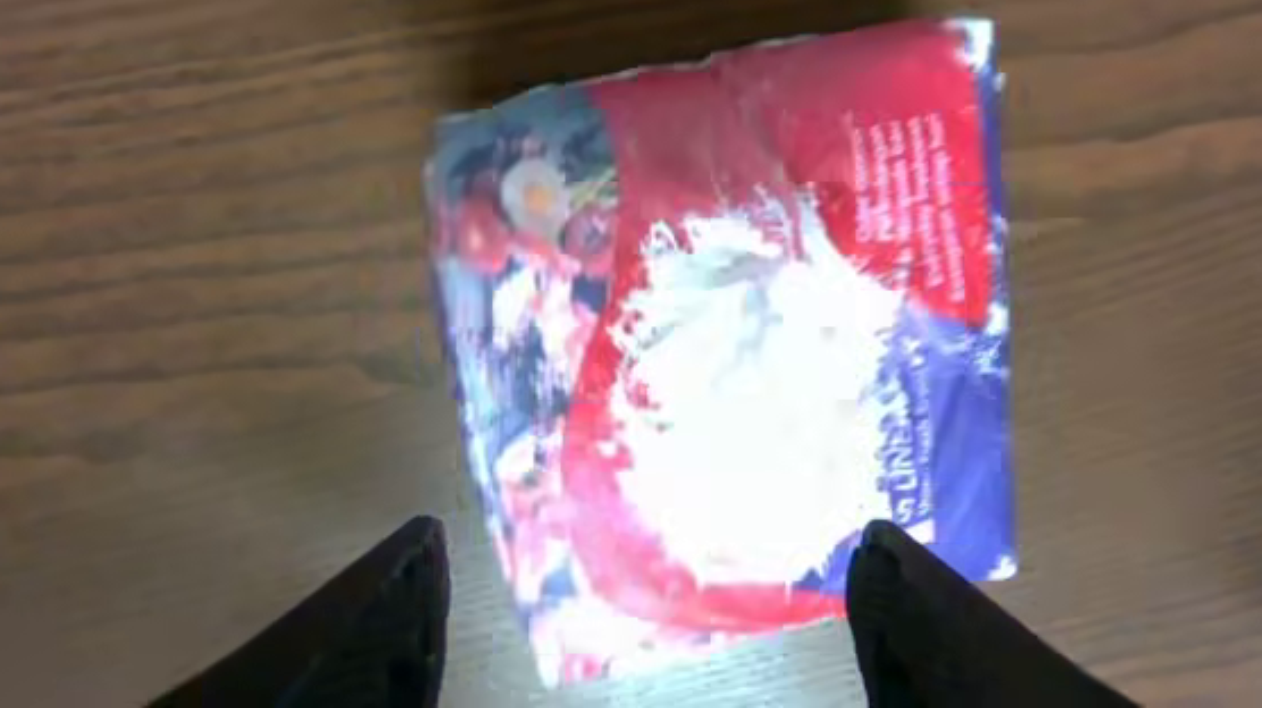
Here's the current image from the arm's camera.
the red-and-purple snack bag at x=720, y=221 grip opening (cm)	11.2
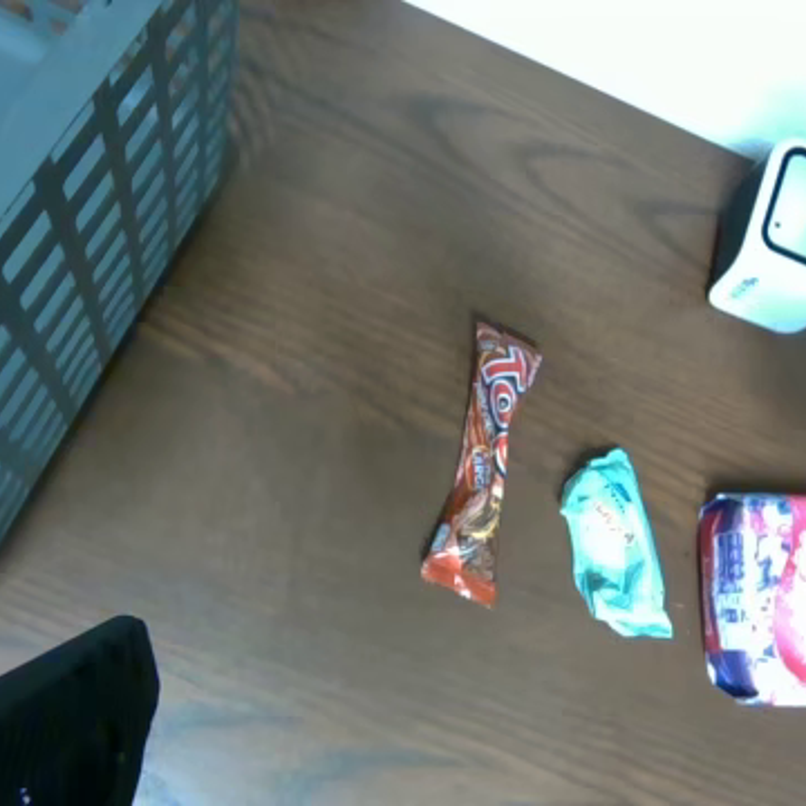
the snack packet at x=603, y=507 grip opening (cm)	5.2
